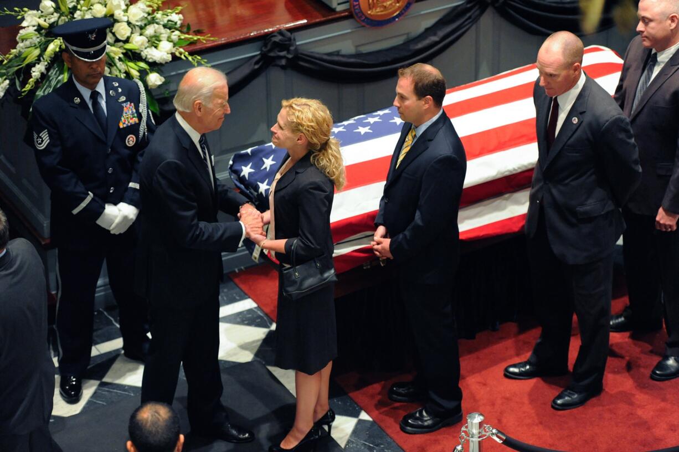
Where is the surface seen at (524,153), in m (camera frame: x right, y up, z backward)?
(0.90, 0.35, -9.02)

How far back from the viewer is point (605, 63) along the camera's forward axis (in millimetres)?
10164

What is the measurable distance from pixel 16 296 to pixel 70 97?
2.38 m

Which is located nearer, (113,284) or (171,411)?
(171,411)

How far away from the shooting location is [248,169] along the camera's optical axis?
893cm

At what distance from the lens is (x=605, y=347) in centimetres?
833

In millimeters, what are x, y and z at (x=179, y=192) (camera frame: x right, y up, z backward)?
(-584, 122, -6793)

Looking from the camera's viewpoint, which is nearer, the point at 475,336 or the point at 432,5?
the point at 475,336

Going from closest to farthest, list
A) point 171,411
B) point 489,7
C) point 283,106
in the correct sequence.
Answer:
1. point 171,411
2. point 283,106
3. point 489,7

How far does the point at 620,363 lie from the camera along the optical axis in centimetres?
907

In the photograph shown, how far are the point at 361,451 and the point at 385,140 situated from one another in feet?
5.77

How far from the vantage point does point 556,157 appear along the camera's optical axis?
7.76m

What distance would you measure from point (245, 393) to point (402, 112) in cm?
194

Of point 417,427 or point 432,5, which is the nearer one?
point 417,427

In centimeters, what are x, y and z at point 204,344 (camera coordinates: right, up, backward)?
(-55, -49, -762)

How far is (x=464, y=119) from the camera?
9367 mm

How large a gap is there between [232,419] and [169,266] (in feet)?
4.67

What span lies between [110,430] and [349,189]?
1526mm

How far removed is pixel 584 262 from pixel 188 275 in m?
1.82

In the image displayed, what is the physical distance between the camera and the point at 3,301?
5840 mm

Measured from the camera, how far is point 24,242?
628 centimetres

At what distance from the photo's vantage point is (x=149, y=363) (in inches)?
292

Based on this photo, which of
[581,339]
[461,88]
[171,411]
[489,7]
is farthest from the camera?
[489,7]
